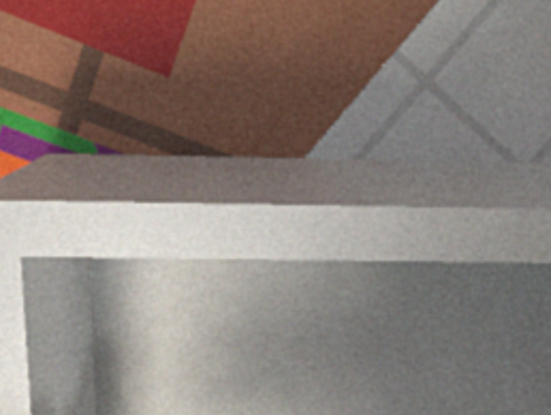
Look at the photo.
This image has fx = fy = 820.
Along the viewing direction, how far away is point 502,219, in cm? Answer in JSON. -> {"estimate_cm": 10}
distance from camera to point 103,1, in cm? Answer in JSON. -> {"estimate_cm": 13}
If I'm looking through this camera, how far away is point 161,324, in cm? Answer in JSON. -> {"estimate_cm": 14}
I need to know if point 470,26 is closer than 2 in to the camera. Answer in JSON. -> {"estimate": false}
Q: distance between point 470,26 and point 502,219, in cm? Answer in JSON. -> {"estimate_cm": 5}
